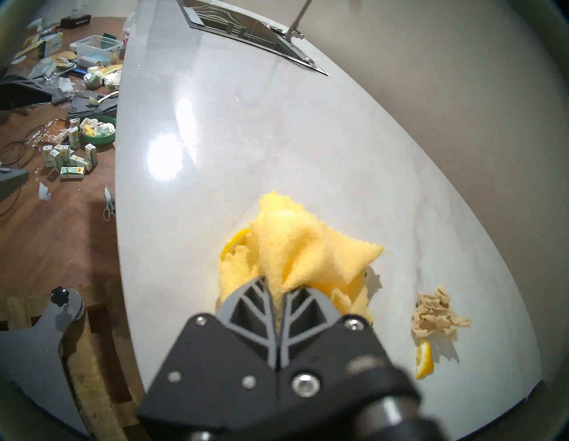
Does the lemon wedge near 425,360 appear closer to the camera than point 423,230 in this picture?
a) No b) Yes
b)

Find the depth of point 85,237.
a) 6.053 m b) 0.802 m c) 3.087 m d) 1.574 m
b)

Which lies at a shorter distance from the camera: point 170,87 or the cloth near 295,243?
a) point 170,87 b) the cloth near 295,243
b)

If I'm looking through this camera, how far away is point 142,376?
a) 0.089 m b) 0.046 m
a)

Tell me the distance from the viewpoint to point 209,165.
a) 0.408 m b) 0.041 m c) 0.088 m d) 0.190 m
d)

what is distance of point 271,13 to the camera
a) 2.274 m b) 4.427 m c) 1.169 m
c)

